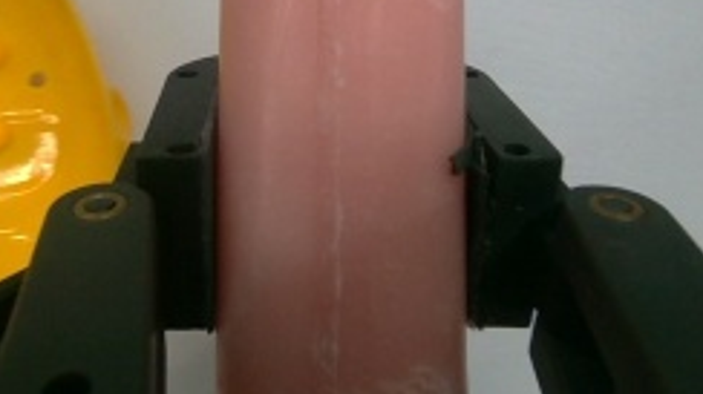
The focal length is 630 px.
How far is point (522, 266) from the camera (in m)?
0.080
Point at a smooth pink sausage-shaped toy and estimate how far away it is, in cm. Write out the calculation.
Location: (344, 15)
Opposite edges: (220, 152), (453, 152)
Size in pixels = 453 − 220 = 233 px
Real size ≈ 3.0 cm
Distance = focal length × real size ÷ size in pixels = 630 × 3.0 ÷ 233 = 8.1 cm
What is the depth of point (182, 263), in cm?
8.1
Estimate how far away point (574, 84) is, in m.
0.199
